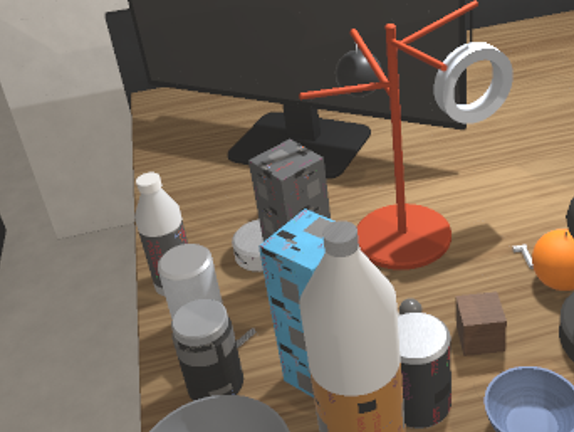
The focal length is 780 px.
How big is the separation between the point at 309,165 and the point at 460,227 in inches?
12.02

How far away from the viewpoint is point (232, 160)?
1353 millimetres

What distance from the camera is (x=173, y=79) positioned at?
1.42 metres

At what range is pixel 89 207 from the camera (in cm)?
224.7

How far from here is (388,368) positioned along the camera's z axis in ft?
2.36

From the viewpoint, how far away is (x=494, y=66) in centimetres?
101.3

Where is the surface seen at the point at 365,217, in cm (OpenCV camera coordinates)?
(11.8, 0.2, 116.1)

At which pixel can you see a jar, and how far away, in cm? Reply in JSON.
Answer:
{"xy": [207, 350], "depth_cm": 87.9}

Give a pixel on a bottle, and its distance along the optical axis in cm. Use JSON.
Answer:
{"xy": [354, 367], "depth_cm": 70.0}

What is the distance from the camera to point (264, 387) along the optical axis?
94.9 cm

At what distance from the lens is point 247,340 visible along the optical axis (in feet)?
3.33

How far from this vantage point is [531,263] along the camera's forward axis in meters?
1.04

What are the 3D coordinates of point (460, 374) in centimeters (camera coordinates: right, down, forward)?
(20.6, 18.6, 92.2)
